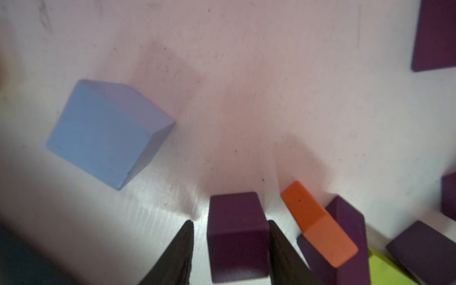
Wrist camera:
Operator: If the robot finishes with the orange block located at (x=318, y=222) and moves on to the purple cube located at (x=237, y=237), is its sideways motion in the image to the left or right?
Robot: Left
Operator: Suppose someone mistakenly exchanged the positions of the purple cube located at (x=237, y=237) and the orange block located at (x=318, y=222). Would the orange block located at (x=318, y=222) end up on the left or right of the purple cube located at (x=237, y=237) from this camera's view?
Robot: Left
